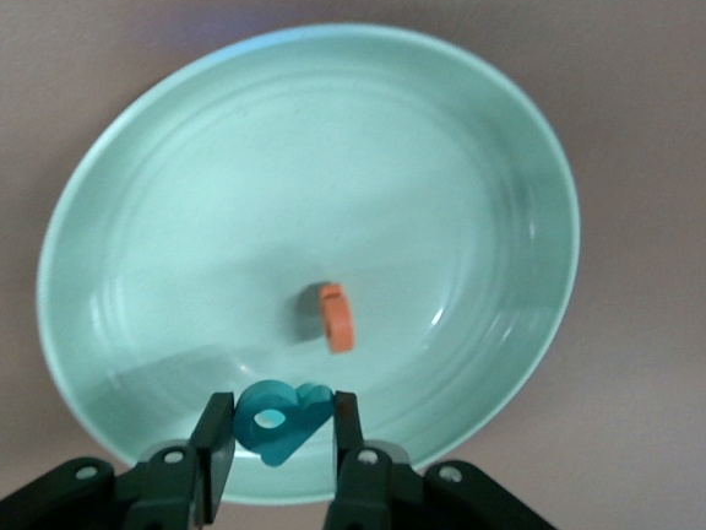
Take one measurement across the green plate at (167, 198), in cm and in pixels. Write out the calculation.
Physical size ≈ 18.9 cm
Edge pixels: (45, 241), (579, 248)
Size in pixels = √((579 - 45)² + (248 - 241)²) = 534 px
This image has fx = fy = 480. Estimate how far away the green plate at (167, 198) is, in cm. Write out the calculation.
Distance from the camera = focal length × physical size / size in pixels = 480 × 18.9 / 534 = 17.0 cm
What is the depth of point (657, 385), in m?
0.28
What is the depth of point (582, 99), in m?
0.19
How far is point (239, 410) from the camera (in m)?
0.14
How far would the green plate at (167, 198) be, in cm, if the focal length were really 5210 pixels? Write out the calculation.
Distance from the camera = focal length × physical size / size in pixels = 5210 × 18.9 / 534 = 184.4 cm
